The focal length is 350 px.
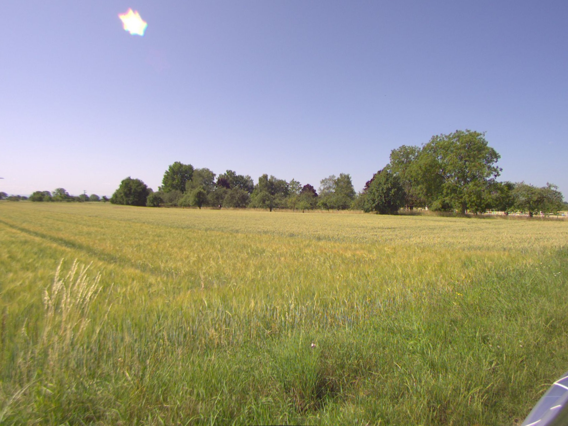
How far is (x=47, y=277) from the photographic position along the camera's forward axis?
23.5ft

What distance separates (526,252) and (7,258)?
15621 mm

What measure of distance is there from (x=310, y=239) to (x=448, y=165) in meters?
51.8

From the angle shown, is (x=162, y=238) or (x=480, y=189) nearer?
(x=162, y=238)

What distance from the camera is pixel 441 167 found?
59.3 m

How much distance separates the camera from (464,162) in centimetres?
5697

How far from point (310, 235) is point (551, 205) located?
161 feet

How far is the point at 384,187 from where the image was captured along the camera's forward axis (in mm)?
61226

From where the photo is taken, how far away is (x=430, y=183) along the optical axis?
63049 millimetres

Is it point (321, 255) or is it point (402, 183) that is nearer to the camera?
point (321, 255)

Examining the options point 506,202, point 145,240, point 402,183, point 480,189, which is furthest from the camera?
point 402,183

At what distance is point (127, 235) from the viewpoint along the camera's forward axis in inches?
708

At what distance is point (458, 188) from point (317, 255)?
56185 millimetres

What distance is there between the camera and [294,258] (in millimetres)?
10279

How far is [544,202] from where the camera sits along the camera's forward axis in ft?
186

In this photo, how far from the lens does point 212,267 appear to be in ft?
29.7

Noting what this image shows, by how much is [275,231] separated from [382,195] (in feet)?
145

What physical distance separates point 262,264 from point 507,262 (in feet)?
18.9

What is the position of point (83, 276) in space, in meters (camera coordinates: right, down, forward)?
(-4.31, 1.31, 7.57)

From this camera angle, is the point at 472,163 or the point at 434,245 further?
the point at 472,163

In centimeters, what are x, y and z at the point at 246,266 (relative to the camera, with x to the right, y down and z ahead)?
(-94, 129, 881)

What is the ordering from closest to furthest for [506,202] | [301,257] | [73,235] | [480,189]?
1. [301,257]
2. [73,235]
3. [480,189]
4. [506,202]

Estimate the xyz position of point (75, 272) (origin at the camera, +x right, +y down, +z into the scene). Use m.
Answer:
(-4.57, 1.26, 7.74)
